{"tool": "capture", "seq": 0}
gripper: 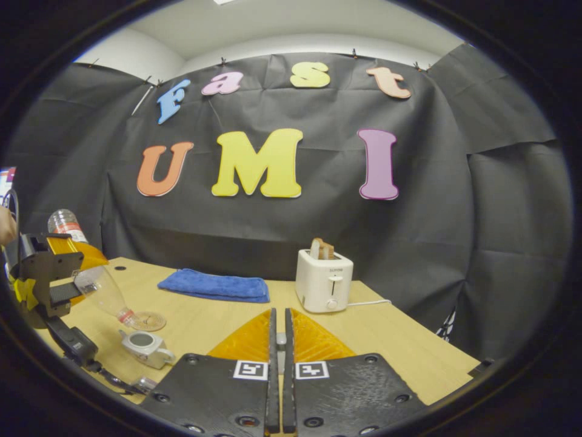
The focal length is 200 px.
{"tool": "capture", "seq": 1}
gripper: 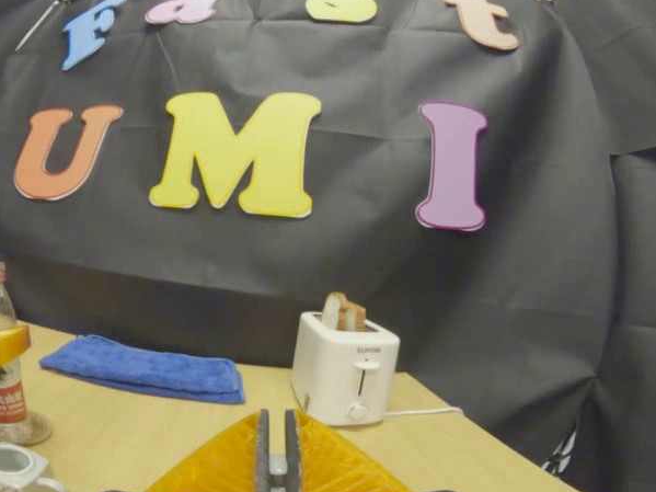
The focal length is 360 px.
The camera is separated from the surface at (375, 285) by 68.2 cm.
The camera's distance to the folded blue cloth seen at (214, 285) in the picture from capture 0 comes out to 56.9 cm.
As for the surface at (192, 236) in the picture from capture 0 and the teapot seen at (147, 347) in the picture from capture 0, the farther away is the surface at (192, 236) in the picture from capture 0.
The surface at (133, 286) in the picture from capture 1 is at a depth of 65.5 cm.
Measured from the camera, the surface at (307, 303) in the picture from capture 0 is 47.0 cm away.
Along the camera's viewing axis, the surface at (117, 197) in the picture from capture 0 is 73.0 cm out.
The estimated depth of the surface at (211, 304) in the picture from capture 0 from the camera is 46.8 cm.
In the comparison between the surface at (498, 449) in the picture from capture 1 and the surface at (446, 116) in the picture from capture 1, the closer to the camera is the surface at (498, 449) in the picture from capture 1.
